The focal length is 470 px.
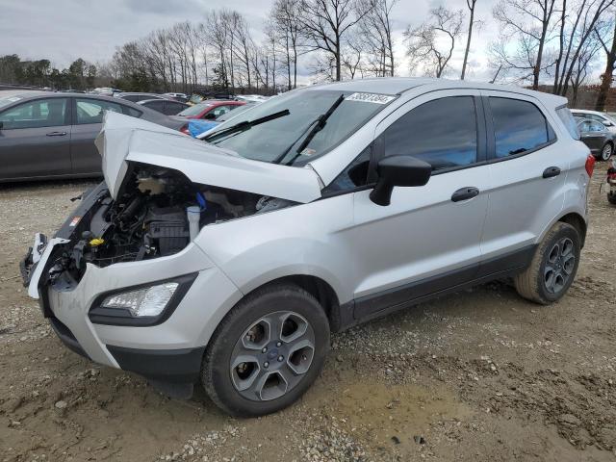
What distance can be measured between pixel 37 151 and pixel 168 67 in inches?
2845

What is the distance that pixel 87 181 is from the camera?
8461 mm

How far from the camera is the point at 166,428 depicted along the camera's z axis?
96.2 inches

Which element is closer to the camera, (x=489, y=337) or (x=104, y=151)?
(x=104, y=151)

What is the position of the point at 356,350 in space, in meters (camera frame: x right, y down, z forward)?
(0.33, 0.82, 3.22)

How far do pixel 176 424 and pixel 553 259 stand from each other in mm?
3201

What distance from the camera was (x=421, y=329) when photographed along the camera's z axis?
3.54m

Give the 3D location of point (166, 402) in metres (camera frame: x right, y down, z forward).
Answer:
(-0.79, 0.97, 2.64)

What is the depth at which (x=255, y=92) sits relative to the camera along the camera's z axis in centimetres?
5934

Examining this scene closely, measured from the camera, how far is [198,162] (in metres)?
2.24

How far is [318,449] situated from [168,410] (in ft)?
2.81

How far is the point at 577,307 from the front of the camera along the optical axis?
13.3 ft

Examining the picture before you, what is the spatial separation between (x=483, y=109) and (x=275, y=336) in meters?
2.15

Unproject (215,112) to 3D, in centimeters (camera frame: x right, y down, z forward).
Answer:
(-225, -288, 1134)

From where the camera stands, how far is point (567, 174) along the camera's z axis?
12.1 ft

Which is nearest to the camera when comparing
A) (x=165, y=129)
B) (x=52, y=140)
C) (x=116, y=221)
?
(x=116, y=221)

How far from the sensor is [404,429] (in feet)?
8.18

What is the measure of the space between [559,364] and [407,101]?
80.8 inches

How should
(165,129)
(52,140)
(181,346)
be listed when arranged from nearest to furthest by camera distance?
(181,346), (165,129), (52,140)

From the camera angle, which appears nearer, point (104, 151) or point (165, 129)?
point (104, 151)

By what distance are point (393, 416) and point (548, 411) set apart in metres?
0.91

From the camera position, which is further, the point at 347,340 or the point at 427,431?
the point at 347,340

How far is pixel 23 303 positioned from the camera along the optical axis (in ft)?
12.1
